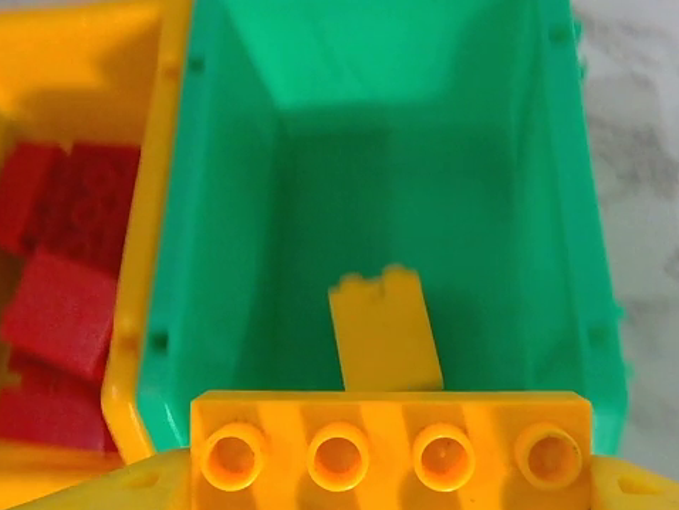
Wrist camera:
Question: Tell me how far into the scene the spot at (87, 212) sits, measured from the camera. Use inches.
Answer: 9.6 in

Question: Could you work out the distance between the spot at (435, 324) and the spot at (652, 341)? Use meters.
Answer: 0.081 m

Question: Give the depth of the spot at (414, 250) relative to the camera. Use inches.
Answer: 8.9 in

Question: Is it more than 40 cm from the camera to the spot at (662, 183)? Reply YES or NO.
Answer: NO

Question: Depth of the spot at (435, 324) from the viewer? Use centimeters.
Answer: 21.4 cm

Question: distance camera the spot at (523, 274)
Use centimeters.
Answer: 20.9 cm

